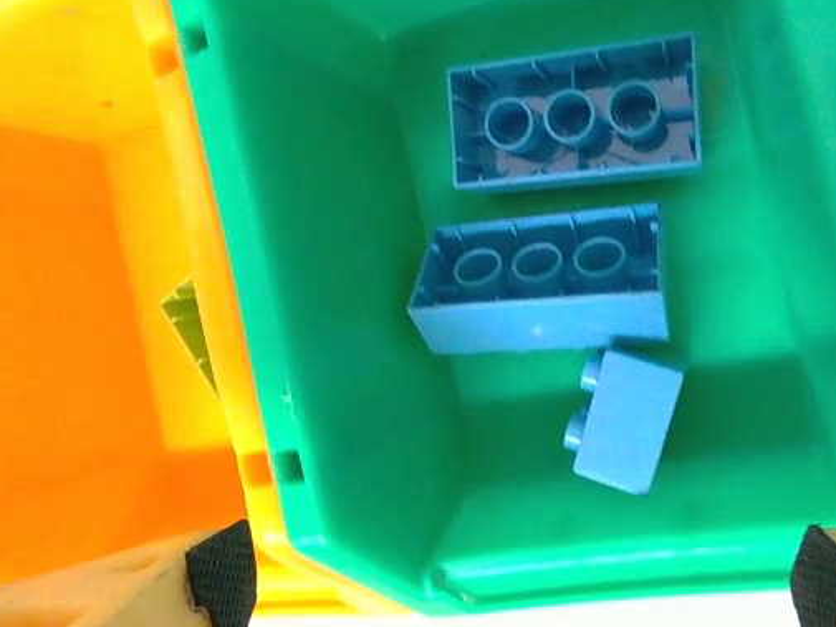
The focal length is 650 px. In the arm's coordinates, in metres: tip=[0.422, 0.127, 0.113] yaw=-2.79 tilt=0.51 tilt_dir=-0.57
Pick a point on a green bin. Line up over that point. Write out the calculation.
Green bin: pixel (318, 409)
Going straight down, the gripper lands at: (609, 448)
Offset right in the picture: about -0.053 m
Offset up in the picture: about 0.014 m
Picture right, in the arm's axes = (cos(yaw), sin(yaw)) = (cos(-2.79), sin(-2.79)) = (-0.939, -0.344)
Picture up, in the arm's axes = (-sin(yaw), cos(yaw)) = (0.344, -0.939)
Move = offset right * picture right + offset up * picture up = -0.053 * (-0.939, -0.344) + 0.014 * (0.344, -0.939) = (0.055, 0.005) m
New position = tip + move = (0.422, 0.127) + (0.055, 0.005) = (0.477, 0.132) m
Length of the move = sqrt(0.055^2 + 0.005^2) = 0.055 m
Lined up before moving (within 0.02 m)? 0.055 >= 0.02, so no
